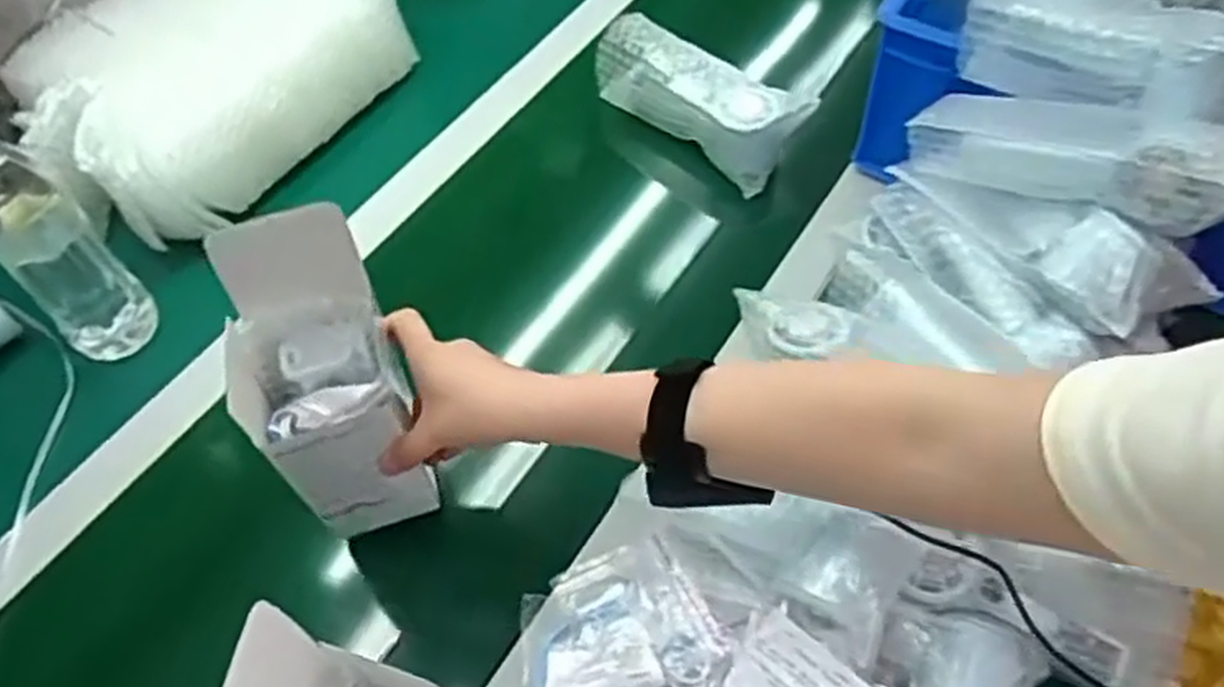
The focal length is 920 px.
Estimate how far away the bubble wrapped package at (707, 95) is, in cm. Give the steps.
Edges: (602, 32), (785, 150)
Actual size ≈ 20.0 cm
Size in the image = √((785 - 602)² + (150 - 32)²) = 218 px
Distance = focal length × actual size / size in the image = 920 × 20.0 / 218 = 84.4 cm
